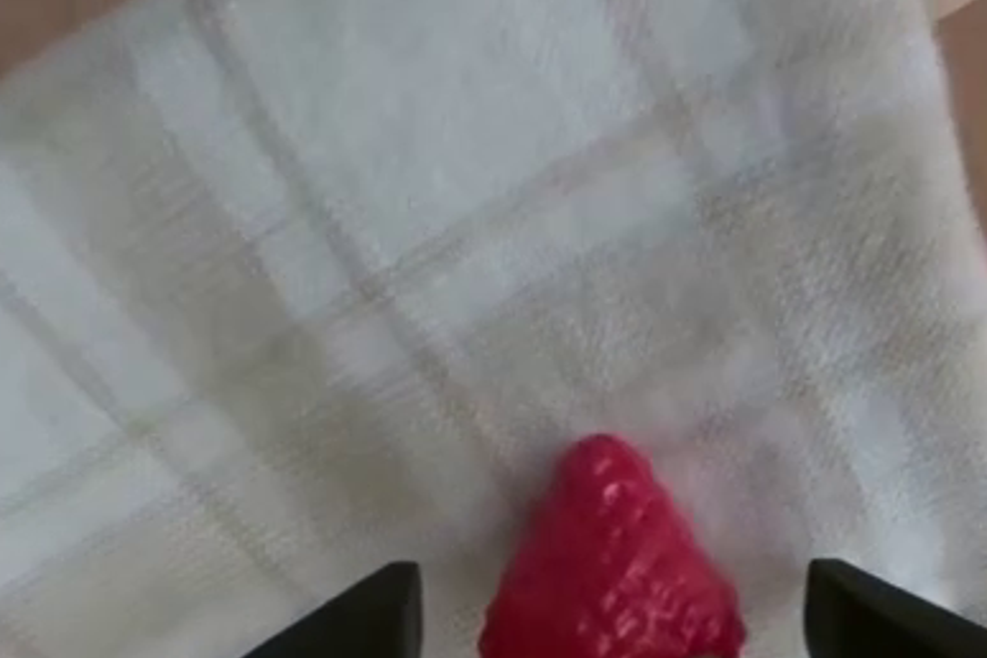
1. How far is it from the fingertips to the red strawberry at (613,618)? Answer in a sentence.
The red strawberry at (613,618) lies roughly 1.9 cm from the fingertips.
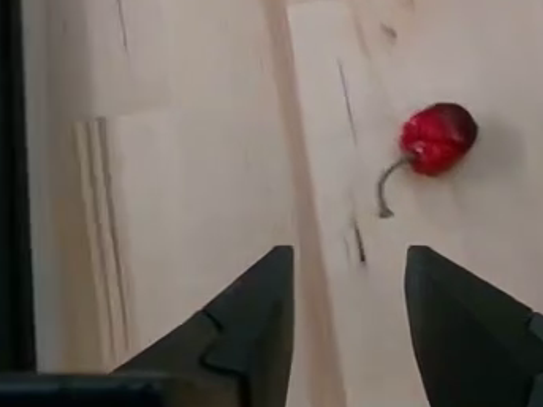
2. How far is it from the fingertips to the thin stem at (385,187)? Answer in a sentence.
The thin stem at (385,187) lies roughly 5.8 cm from the fingertips.
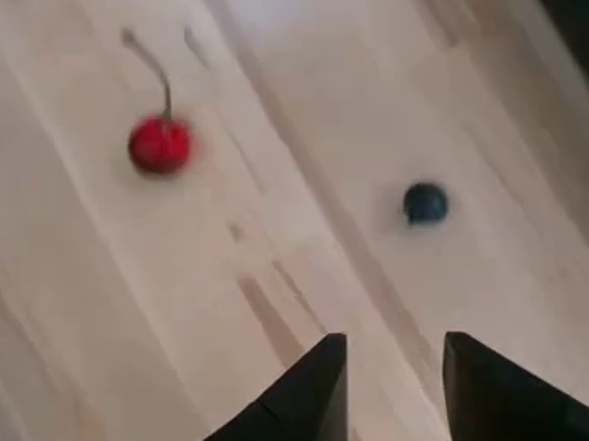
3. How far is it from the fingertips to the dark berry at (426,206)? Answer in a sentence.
The dark berry at (426,206) lies roughly 7.4 cm from the fingertips.
